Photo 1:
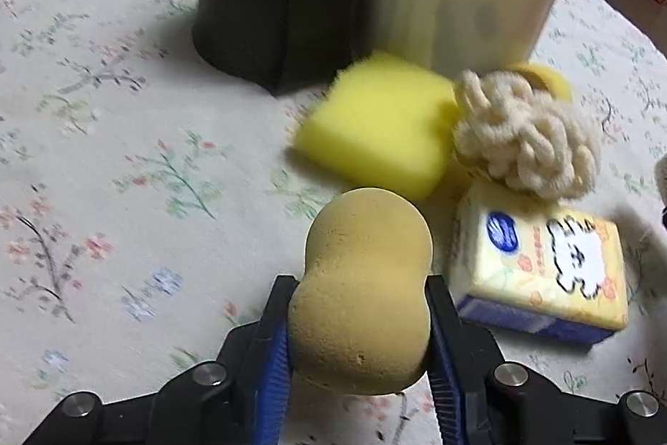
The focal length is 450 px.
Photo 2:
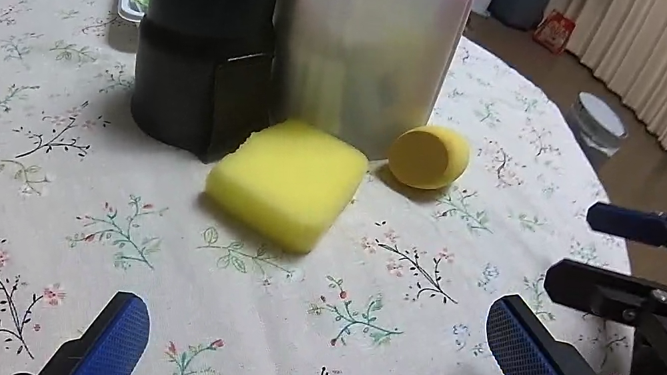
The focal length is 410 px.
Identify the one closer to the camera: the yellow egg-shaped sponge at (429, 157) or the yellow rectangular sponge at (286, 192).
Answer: the yellow rectangular sponge
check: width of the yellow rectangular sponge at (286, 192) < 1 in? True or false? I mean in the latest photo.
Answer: false
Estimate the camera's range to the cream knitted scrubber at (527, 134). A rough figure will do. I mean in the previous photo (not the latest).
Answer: ~6 in
